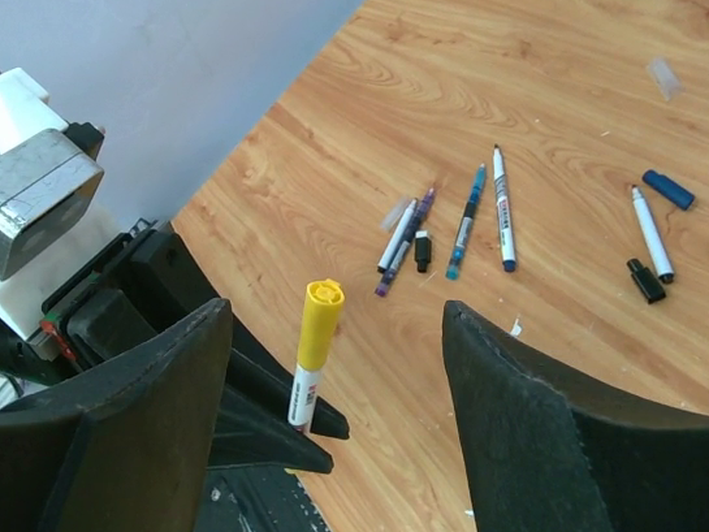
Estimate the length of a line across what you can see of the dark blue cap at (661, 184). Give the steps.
Real size ≈ 4.1 cm
Endpoints: (644, 173), (691, 204)
Size in pixels = √((691 − 644)² + (204 − 173)²) = 56 px
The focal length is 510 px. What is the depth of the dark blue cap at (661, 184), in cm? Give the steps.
Depth = focal length × real size / size in pixels = 510 × 4.1 / 56 = 37.3 cm
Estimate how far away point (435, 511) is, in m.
0.378
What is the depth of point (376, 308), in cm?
48.4
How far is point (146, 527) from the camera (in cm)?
8.4
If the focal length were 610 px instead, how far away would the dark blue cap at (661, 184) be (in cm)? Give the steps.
Depth = focal length × real size / size in pixels = 610 × 4.1 / 56 = 44.7 cm
